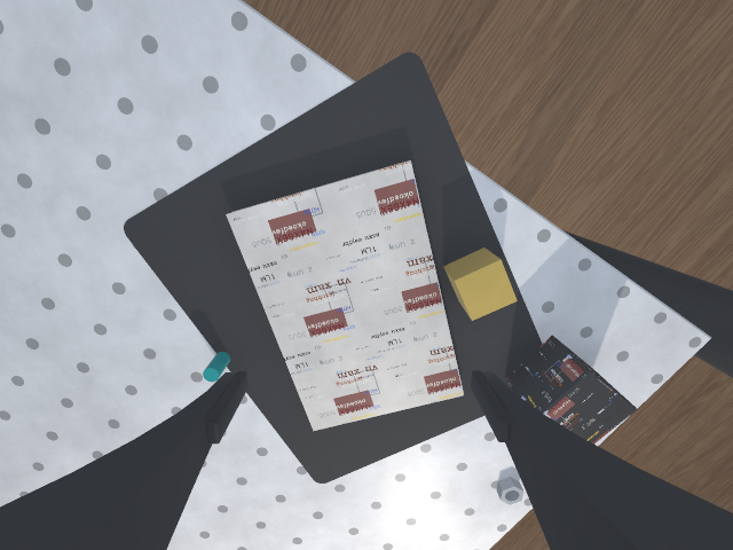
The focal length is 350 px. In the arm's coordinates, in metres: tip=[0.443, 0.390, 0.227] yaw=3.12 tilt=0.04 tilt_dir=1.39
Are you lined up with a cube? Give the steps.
Cube: pixel (480, 283)
Where the gripper would land: (361, 226)
Gap right in the image ≈ 0.101 m
Gap up in the image ≈ -0.044 m
Image right, in the arm's axes = (cos(yaw), sin(yaw)) = (cos(3.12), sin(3.12)) = (-1.000, 0.022)
Image up, in the arm's axes = (-sin(yaw), cos(yaw)) = (-0.022, -1.000)
Move = gap right * image right + gap up * image up = 0.101 * (-1.000, 0.022) + (-0.044) * (-0.022, -1.000) = (-0.100, 0.046) m
New position = tip + move = (0.443, 0.390) + (-0.100, 0.046) = (0.343, 0.436) m
Length of the move = sqrt((-0.100)^2 + 0.046^2) = 0.110 m
Lined up (within 0.02 m)? 0.110 >= 0.02, so no
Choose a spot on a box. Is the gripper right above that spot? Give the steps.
Box: pixel (569, 391)
Where the gripper would land: (361, 226)
Gap right in the image ≈ 0.183 m
Gap up in the image ≈ -0.137 m
Image right, in the arm's axes = (cos(yaw), sin(yaw)) = (cos(3.12), sin(3.12)) = (-1.000, 0.022)
Image up, in the arm's axes = (-sin(yaw), cos(yaw)) = (-0.022, -1.000)
Move = gap right * image right + gap up * image up = 0.183 * (-1.000, 0.022) + (-0.137) * (-0.022, -1.000) = (-0.180, 0.141) m
New position = tip + move = (0.443, 0.390) + (-0.180, 0.141) = (0.263, 0.531) m
Length of the move = sqrt((-0.180)^2 + 0.141^2) = 0.229 m
Lined up (within 0.02 m)? 0.229 >= 0.02, so no
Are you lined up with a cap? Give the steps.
Cap: pixel (217, 367)
Where the gripper would land: (361, 226)
Gap right in the image ≈ -0.142 m
Gap up in the image ≈ -0.136 m
Image right, in the arm's axes = (cos(yaw), sin(yaw)) = (cos(3.12), sin(3.12)) = (-1.000, 0.022)
Image up, in the arm's axes = (-sin(yaw), cos(yaw)) = (-0.022, -1.000)
Move = gap right * image right + gap up * image up = -0.142 * (-1.000, 0.022) + (-0.136) * (-0.022, -1.000) = (0.145, 0.133) m
New position = tip + move = (0.443, 0.390) + (0.145, 0.133) = (0.588, 0.523) m
Length of the move = sqrt(0.145^2 + 0.133^2) = 0.197 m
Lined up (within 0.02 m)? 0.197 >= 0.02, so no
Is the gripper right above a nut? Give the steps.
Nut: pixel (510, 490)
Where the gripper would land: (361, 226)
Gap right in the image ≈ 0.175 m
Gap up in the image ≈ -0.314 m
Image right, in the arm's axes = (cos(yaw), sin(yaw)) = (cos(3.12), sin(3.12)) = (-1.000, 0.022)
Image up, in the arm's axes = (-sin(yaw), cos(yaw)) = (-0.022, -1.000)
Move = gap right * image right + gap up * image up = 0.175 * (-1.000, 0.022) + (-0.314) * (-0.022, -1.000) = (-0.168, 0.318) m
New position = tip + move = (0.443, 0.390) + (-0.168, 0.318) = (0.275, 0.708) m
Length of the move = sqrt((-0.168)^2 + 0.318^2) = 0.360 m
Lined up (within 0.02 m)? 0.360 >= 0.02, so no
